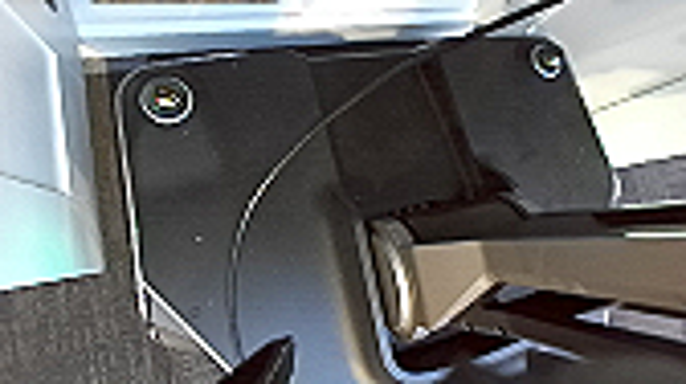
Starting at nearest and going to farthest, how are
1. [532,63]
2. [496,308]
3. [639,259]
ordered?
[639,259], [496,308], [532,63]

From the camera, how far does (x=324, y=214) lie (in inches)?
16.42

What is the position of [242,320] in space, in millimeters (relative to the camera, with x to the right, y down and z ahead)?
(-96, 120, 370)

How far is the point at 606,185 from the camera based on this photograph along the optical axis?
0.532 metres

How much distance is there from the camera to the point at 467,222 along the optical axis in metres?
0.366

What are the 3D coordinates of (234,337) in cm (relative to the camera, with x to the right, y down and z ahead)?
(-10.3, 13.5, 36.5)

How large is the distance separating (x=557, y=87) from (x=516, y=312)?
445 mm

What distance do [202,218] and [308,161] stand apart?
13.4 cm

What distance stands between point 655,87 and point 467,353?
519 millimetres

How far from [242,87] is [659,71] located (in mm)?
613

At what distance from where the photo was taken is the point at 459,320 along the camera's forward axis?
0.965 feet

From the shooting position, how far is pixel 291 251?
0.399 metres

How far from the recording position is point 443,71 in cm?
51.5

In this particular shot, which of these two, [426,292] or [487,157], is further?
[487,157]

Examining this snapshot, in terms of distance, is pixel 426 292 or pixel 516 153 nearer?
pixel 426 292

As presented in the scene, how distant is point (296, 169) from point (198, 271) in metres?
0.152

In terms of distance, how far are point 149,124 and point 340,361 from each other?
32.5cm

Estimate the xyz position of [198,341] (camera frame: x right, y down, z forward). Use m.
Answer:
(-0.137, 0.136, 0.358)

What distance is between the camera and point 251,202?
389 mm

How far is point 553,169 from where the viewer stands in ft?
1.692

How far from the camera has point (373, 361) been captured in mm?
382

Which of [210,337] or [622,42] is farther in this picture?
[622,42]

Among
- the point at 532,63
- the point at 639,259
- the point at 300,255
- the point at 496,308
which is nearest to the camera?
the point at 639,259
